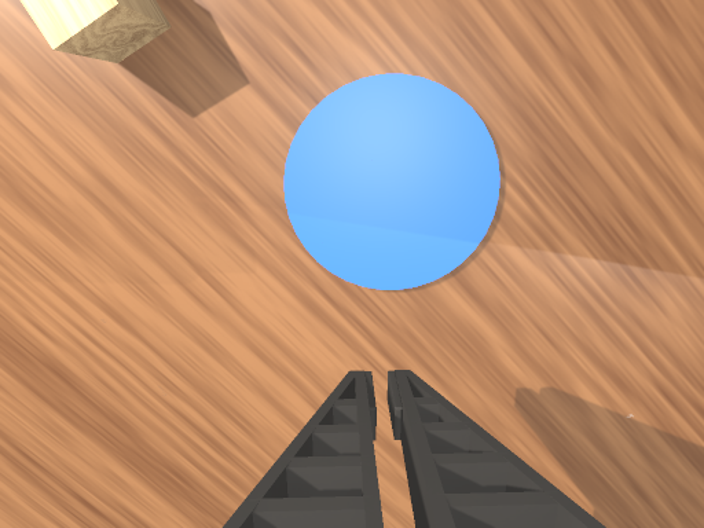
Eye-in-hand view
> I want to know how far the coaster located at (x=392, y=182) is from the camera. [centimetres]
18.6 centimetres.
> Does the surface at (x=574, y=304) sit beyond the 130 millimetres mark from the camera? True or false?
True.
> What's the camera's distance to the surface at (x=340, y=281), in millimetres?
205 millimetres.
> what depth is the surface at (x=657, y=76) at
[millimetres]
173 millimetres.
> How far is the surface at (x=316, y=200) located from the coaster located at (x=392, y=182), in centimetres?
3.2 centimetres.
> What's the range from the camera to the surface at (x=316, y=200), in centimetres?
19.0 centimetres.
